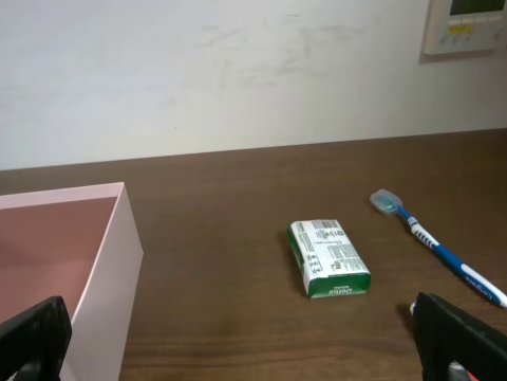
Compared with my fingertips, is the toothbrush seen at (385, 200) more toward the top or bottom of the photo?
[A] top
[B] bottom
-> [A]
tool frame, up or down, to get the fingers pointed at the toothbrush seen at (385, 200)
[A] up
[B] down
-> [B]
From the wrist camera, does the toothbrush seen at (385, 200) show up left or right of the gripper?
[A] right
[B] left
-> [A]
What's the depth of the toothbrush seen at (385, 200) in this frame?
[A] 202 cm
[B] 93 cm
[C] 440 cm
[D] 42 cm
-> [D]
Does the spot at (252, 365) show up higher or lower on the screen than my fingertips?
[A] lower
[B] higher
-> [A]
